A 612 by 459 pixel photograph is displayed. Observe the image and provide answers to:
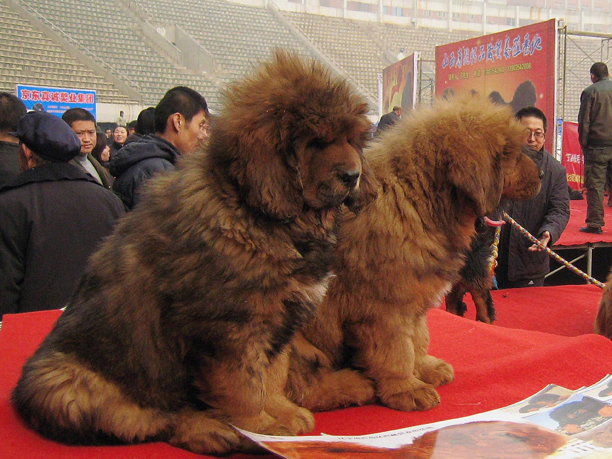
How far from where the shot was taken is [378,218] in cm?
239

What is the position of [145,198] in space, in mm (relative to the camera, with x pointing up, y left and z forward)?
(122, 628, 2131)

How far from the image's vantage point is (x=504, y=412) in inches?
85.7

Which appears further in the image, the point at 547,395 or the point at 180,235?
the point at 547,395

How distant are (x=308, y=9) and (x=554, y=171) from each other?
36664 mm

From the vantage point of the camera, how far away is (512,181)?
2590 mm

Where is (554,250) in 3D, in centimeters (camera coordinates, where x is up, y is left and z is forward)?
(-28, -337, 740)

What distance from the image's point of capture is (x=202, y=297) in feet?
5.91

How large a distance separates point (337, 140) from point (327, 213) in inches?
10.7

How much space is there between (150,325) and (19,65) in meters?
23.0

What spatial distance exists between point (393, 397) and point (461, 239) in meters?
0.79

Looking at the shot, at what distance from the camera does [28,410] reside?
77.4 inches

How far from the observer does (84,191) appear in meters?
3.88

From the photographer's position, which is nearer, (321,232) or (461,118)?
(321,232)

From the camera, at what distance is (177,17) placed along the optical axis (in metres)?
32.3

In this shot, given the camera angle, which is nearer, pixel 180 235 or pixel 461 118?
pixel 180 235

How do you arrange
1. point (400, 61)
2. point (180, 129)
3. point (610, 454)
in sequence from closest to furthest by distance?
point (610, 454) < point (180, 129) < point (400, 61)

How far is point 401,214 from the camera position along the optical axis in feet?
7.90

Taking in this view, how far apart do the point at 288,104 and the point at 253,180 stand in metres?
0.29

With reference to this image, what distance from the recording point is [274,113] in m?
1.85

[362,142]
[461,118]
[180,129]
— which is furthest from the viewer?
[180,129]

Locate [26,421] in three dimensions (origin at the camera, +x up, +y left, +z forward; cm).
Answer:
(-71, 104, 203)

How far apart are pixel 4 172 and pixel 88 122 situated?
1.63 meters
